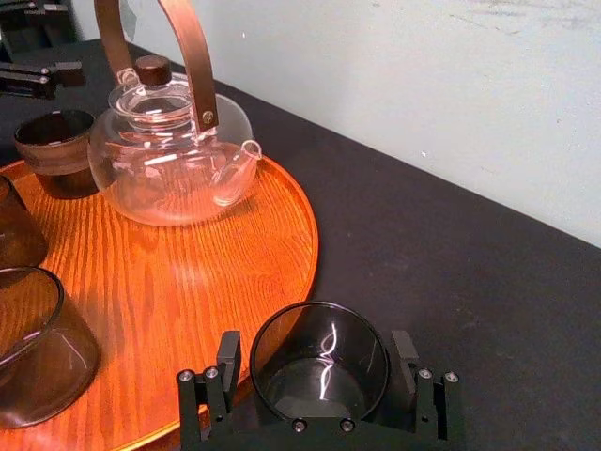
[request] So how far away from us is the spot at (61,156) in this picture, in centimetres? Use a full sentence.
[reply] Along the camera's viewing axis, the spot at (61,156) is 31.5 centimeters out.
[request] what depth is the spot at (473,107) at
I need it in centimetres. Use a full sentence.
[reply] Looking through the camera, the spot at (473,107) is about 33.3 centimeters away.
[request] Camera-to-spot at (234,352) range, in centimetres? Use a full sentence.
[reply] The camera sees the spot at (234,352) at a depth of 16.3 centimeters.
